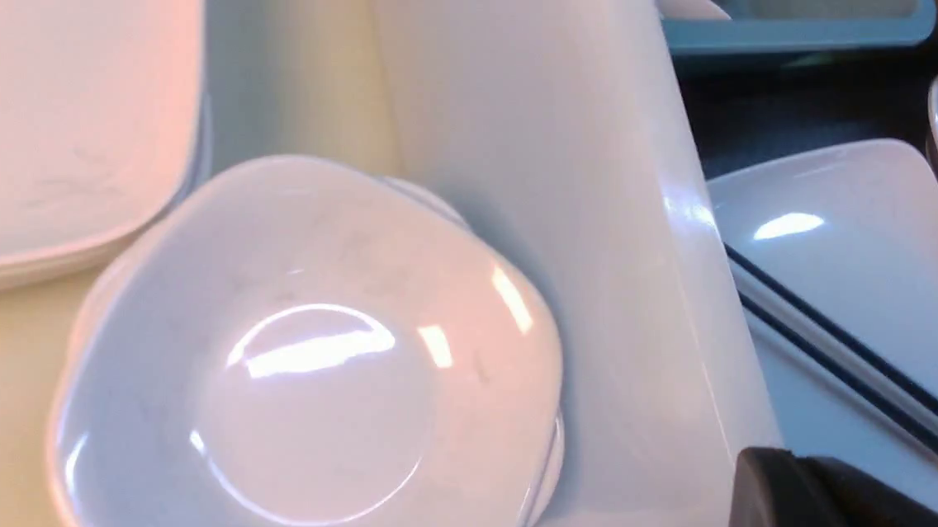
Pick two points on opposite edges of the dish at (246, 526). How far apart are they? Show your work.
True size ≈ 12.6 cm
Opposite edges: (63, 374), (560, 374)
Size in pixels = 560 - 63 = 497 px
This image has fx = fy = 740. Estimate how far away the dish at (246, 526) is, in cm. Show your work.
Distance from the camera = focal length × true size / size in pixels = 740 × 12.6 / 497 = 18.8 cm
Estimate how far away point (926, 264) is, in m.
0.45
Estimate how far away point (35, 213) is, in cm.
22.7
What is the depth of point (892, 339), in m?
0.42
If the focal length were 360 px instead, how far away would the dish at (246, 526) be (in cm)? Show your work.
Distance from the camera = focal length × true size / size in pixels = 360 × 12.6 / 497 = 9.1 cm
